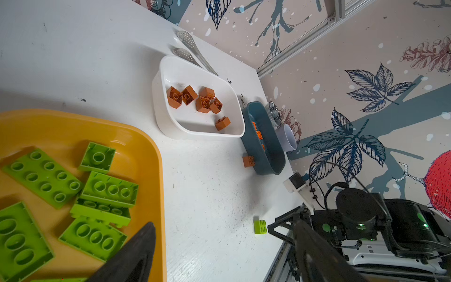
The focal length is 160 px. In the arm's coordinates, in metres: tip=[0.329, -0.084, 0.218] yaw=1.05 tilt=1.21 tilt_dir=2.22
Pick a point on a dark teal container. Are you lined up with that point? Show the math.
Dark teal container: at (263, 159)
Going straight down, the gripper lands at: (115, 240)
Error right in the image ≈ 0.337 m
Error up in the image ≈ 0.206 m
Image right, in the arm's axes = (cos(yaw), sin(yaw)) = (cos(1.05), sin(1.05)) = (0.498, 0.867)
Image up, in the arm's axes = (-sin(yaw), cos(yaw)) = (-0.867, 0.498)
Move = error right × image right + error up × image up = 0.337 × (0.498, 0.867) + 0.206 × (-0.867, 0.498) = (-0.011, 0.395) m
Target = tip + move = (0.329, -0.084) + (-0.011, 0.395) = (0.318, 0.311) m
Length of the move = √((-0.011)² + 0.395²) = 0.395 m
Lined up (within 0.02 m)? 0.395 ≥ 0.02, so no
